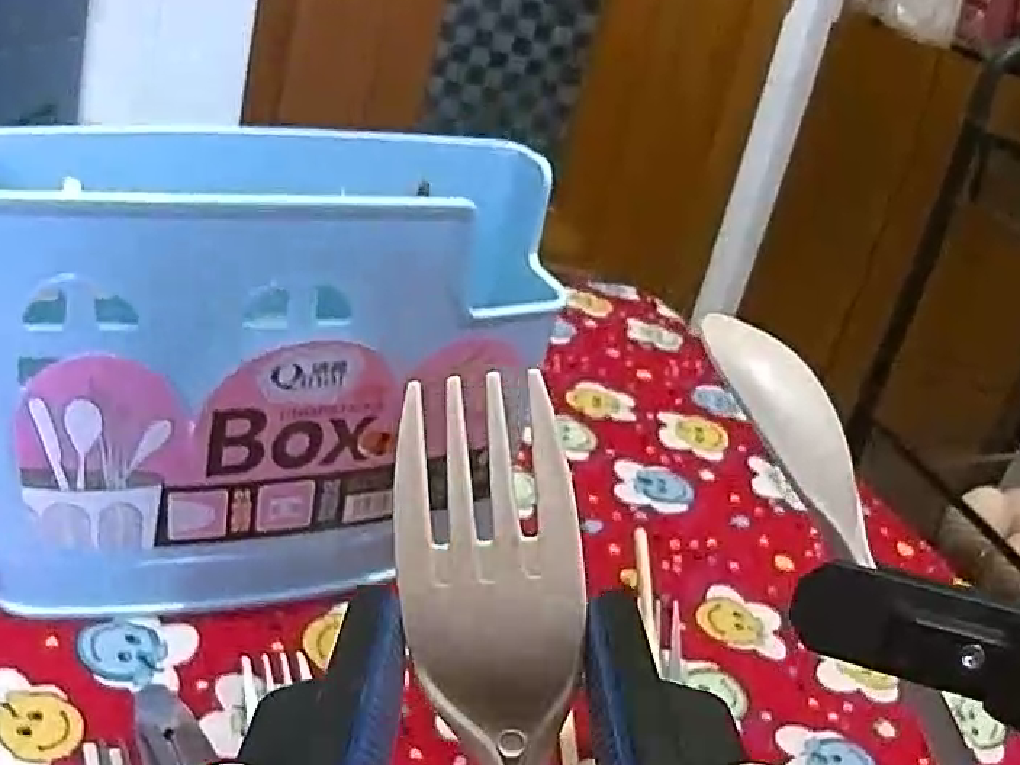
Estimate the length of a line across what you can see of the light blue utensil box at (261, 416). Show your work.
Physical span ≈ 15.7 cm
Edges: (249, 129), (269, 603)
Apparent span = √((269 - 249)² + (603 - 129)²) = 474 px
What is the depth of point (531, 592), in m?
0.122
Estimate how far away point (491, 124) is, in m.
1.489
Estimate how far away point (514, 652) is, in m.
0.117
